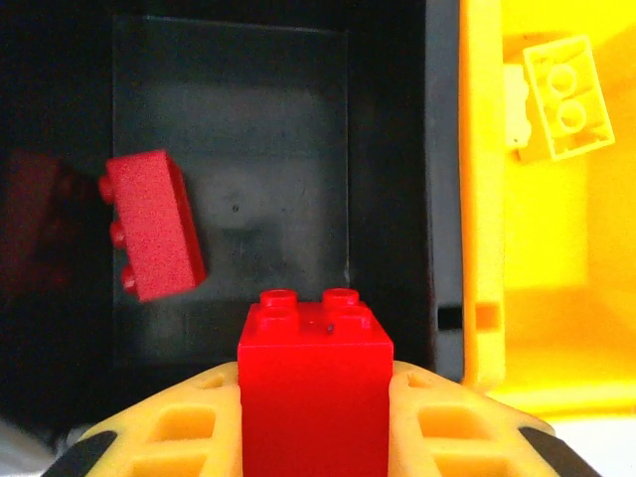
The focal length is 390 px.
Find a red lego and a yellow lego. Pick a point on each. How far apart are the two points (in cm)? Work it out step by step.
Red lego: pixel (316, 360), depth: about 7.6 cm
Yellow lego: pixel (566, 108), depth: about 16.7 cm
Difference in the image plane: about 13.6 cm
Depth difference = 16.7 - 7.6 = 9.1 cm
Total distance = sqrt(difference in the image plane^2 + depth difference^2) = sqrt(13.6^2 + 9.1^2) = 16.4 cm
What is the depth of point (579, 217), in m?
0.190
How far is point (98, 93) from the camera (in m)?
0.146
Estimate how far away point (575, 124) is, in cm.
16.8
